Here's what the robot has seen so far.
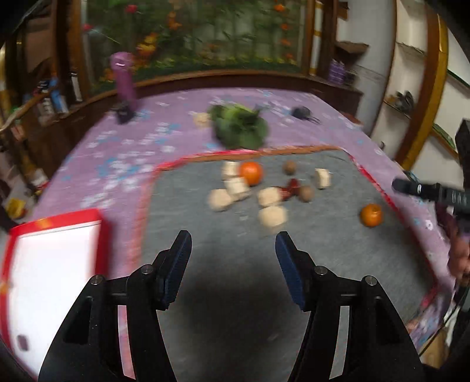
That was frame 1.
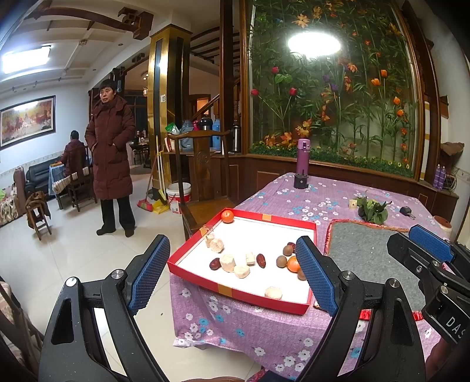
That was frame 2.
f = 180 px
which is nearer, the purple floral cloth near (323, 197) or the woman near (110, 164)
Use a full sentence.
Comparing the purple floral cloth near (323, 197) and the woman near (110, 164), the smaller distance from the camera belongs to the purple floral cloth.

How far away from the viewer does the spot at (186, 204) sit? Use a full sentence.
From the viewpoint of this photo, the spot at (186, 204) is 1260 mm away.

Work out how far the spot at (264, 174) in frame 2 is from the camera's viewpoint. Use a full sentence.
Along the camera's viewing axis, the spot at (264, 174) in frame 2 is 1755 mm out.

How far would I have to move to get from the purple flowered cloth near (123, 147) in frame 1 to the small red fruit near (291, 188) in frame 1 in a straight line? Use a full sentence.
The Euclidean distance from the purple flowered cloth near (123, 147) in frame 1 to the small red fruit near (291, 188) in frame 1 measures 364 mm.

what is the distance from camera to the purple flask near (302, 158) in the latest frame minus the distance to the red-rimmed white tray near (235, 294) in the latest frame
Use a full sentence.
Measured from the camera, the purple flask near (302, 158) in the latest frame sits behind the red-rimmed white tray near (235, 294) in the latest frame by 568 mm.

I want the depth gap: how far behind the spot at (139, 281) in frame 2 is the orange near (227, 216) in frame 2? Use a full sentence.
The extra depth of the orange near (227, 216) in frame 2 over the spot at (139, 281) in frame 2 is 413 mm.

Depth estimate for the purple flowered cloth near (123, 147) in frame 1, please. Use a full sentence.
The purple flowered cloth near (123, 147) in frame 1 lies at roughly 354 mm from the camera.

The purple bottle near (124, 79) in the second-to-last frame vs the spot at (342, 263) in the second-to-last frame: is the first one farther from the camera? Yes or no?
yes

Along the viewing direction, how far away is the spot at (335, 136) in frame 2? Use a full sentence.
The spot at (335, 136) in frame 2 appears at a camera distance of 1402 mm.

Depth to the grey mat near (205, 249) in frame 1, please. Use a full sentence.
The grey mat near (205, 249) in frame 1 is at a depth of 189 mm.

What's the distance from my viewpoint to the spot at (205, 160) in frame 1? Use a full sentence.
The distance from the camera to the spot at (205, 160) in frame 1 is 287 mm.

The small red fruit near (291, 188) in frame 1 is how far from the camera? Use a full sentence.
Looking through the camera, the small red fruit near (291, 188) in frame 1 is about 239 mm away.

